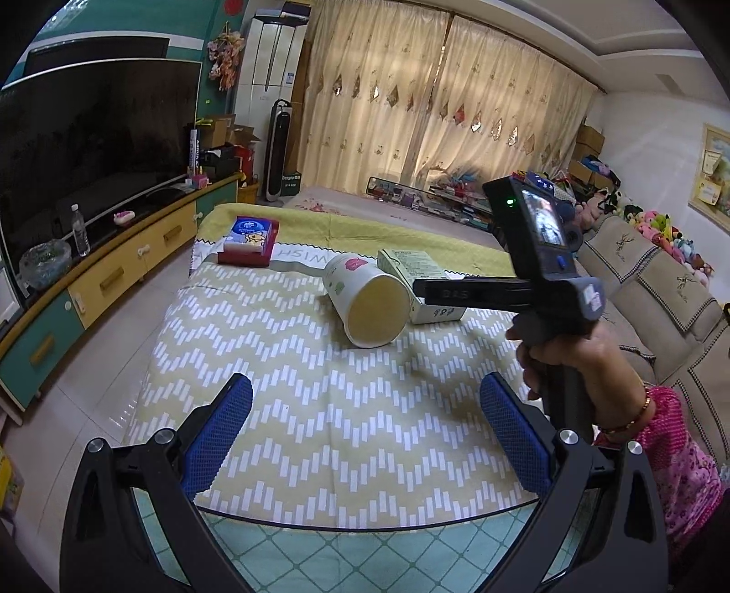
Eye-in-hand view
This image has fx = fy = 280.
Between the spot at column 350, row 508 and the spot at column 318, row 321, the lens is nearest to the spot at column 350, row 508.
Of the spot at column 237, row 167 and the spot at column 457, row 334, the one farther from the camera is the spot at column 237, row 167.
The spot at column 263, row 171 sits 2.17 meters from the camera.
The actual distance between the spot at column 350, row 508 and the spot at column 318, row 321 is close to 0.18 meters.
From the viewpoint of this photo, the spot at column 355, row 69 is 2.02 meters away.
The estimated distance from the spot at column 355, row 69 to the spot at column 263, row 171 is 1.36 meters.
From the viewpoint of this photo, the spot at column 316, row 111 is 2.30 meters away.
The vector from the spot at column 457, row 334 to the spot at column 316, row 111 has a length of 2.80 meters.
